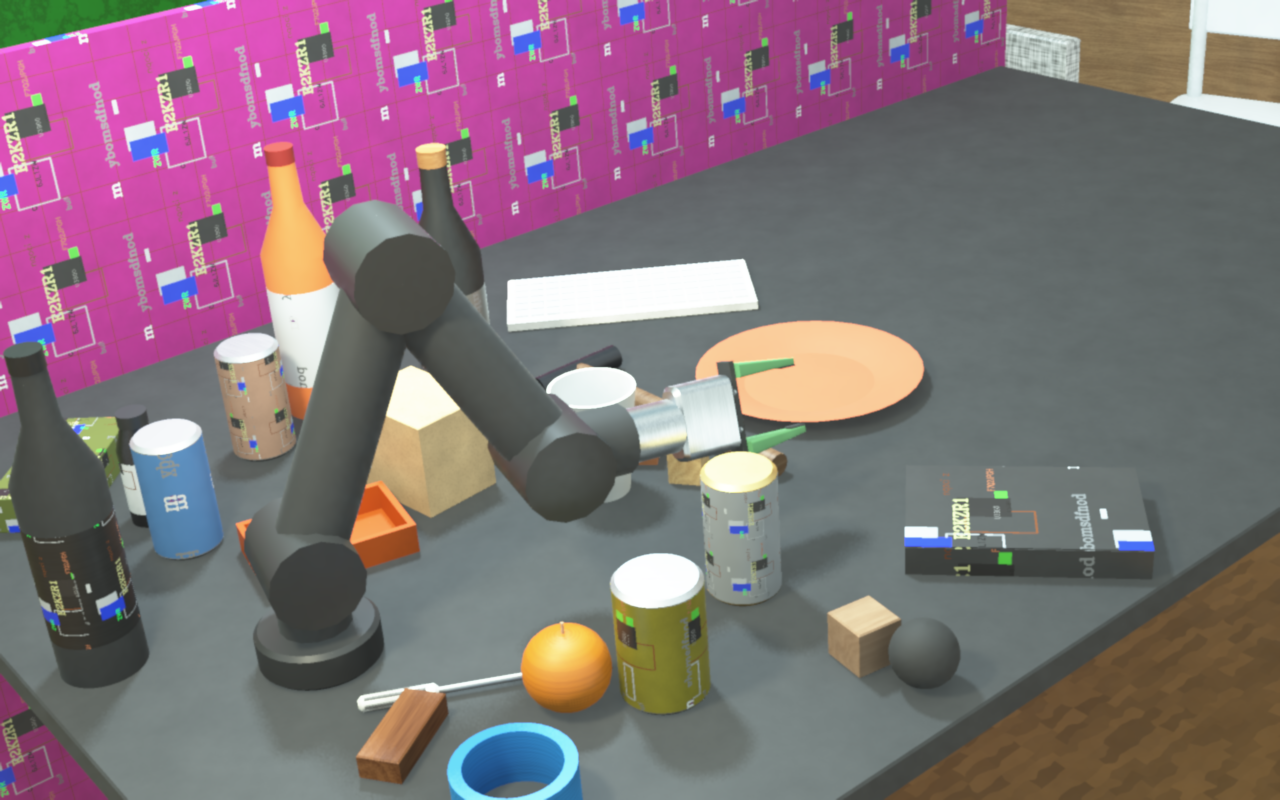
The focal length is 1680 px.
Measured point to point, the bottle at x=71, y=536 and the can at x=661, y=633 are 0.5 m apart.
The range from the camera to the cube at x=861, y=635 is 1.3 m.
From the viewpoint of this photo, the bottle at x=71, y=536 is 1.4 m away.
